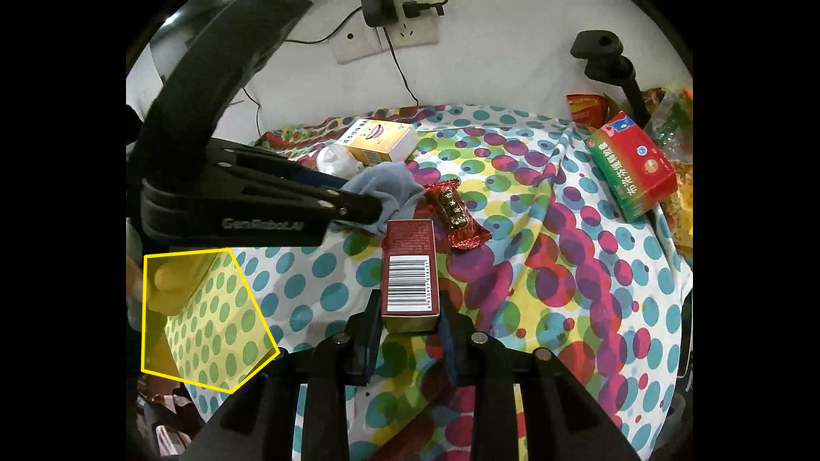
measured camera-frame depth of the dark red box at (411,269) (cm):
11.2
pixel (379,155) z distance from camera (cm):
21.1
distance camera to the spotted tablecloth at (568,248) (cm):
13.2
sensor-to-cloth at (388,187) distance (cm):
14.8
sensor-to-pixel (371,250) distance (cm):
17.3
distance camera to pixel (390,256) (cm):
11.7
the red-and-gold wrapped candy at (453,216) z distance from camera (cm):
15.0
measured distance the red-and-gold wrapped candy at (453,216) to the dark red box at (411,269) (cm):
5.8
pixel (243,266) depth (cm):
20.2
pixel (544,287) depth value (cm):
12.2
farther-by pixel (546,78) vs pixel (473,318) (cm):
9.1
